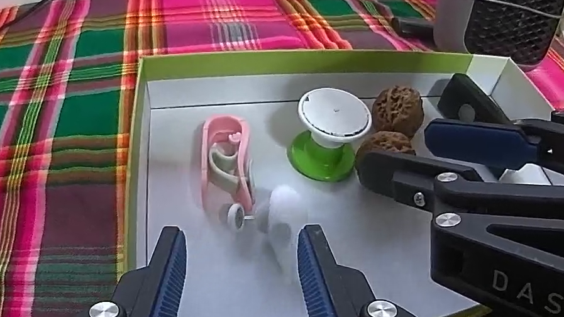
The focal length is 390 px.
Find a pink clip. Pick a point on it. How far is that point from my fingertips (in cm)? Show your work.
Where the fingertips would meet: at (239, 239), depth ~ 13.1 cm
Pink clip: at (225, 168), depth ~ 16.9 cm
Ahead = object depth - fingertip depth = 16.9 - 13.1 = 3.8 cm
Right of the fingertips ~ -0.6 cm
Down from the fingertips ~ -2.1 cm
Total distance = sqrt(ahead**2 + right**2 + down**2) = sqrt(3.8**2 + (-0.6)**2 + (-2.1)**2) = 4.4 cm
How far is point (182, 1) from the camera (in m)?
0.312
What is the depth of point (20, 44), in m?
0.264
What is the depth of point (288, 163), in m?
0.188
